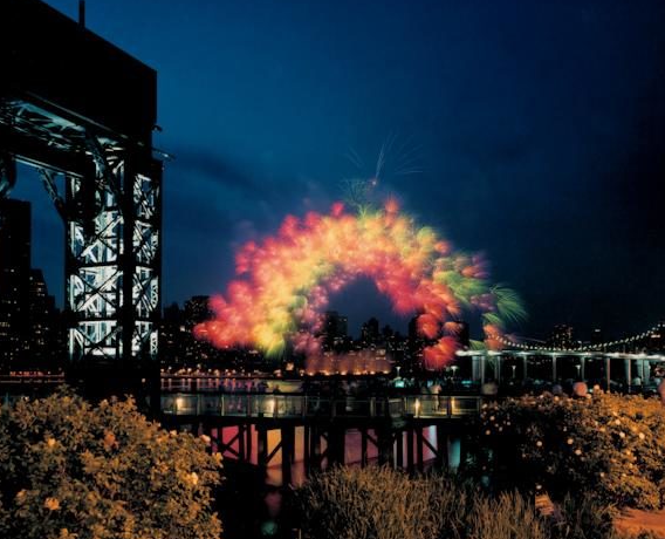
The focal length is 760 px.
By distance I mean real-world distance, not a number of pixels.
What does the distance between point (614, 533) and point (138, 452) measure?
6.30 m

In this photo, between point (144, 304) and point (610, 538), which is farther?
point (144, 304)

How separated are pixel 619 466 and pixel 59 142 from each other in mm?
23058

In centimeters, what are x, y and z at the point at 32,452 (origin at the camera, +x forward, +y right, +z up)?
(447, -179, -109)

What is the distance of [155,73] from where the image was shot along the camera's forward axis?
29686mm

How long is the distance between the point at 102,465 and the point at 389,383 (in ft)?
124

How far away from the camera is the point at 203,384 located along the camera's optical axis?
40607 mm

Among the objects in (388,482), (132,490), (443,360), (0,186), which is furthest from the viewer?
(443,360)

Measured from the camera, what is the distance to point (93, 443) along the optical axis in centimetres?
471

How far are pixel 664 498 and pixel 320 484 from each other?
5046mm

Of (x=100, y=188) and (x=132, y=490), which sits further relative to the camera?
(x=100, y=188)

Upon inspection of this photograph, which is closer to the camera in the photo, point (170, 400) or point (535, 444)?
point (535, 444)

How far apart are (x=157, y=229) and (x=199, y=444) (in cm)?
2373

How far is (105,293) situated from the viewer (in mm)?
27212

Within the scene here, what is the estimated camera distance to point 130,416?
5064 millimetres

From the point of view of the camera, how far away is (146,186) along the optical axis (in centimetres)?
2840

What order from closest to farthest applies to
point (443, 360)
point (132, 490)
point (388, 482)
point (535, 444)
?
point (132, 490) → point (388, 482) → point (535, 444) → point (443, 360)

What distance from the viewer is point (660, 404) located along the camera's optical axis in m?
13.0

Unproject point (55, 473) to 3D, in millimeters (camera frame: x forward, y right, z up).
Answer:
(4471, -1648, -1216)

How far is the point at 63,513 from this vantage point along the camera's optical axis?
4332mm

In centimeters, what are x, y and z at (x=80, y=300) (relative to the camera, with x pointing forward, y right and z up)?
(2740, -914, -113)

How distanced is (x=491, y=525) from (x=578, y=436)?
2915 millimetres

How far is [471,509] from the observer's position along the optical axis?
9.28 metres
